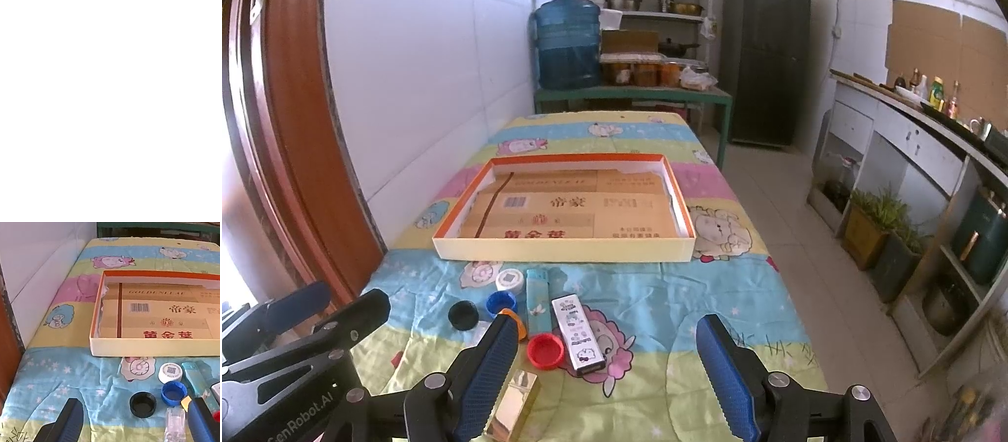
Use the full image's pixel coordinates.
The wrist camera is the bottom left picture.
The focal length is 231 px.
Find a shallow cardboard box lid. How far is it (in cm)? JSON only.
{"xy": [186, 349], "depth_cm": 31.5}
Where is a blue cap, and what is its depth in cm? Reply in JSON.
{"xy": [173, 392], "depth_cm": 27.5}
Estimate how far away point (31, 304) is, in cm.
35.2
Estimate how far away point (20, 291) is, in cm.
30.9
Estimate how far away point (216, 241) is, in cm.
224.4
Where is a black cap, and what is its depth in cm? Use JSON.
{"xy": [142, 403], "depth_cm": 25.8}
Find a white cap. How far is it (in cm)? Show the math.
Location: (170, 372)
Endpoints: (158, 374), (182, 369)
Size in pixels = √((182 − 158)² + (374 − 369)²) = 25 px
Actual size ≈ 3.2 cm
Distance = focal length × actual size / size in pixels = 231 × 3.2 / 25 = 29.6 cm
